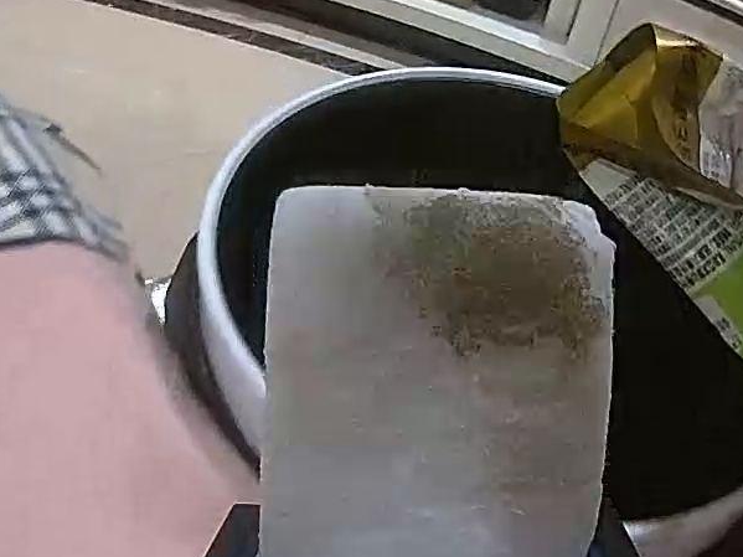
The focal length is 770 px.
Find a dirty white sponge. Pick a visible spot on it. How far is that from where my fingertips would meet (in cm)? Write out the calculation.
Where the fingertips would meet: pixel (413, 528), depth ≈ 13.1 cm
Dirty white sponge: pixel (434, 326), depth ≈ 9.8 cm
Ahead = object depth - fingertip depth = 9.8 - 13.1 = -3.3 cm
Right of the fingertips ≈ 0.3 cm
Down from the fingertips ≈ -3.5 cm
Distance = √(ahead² + right² + down²) = √((-3.3)² + 0.3² + (-3.5)²) = 4.8 cm
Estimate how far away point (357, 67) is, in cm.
121.3
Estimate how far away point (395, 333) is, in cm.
9.8
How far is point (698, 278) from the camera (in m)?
0.175
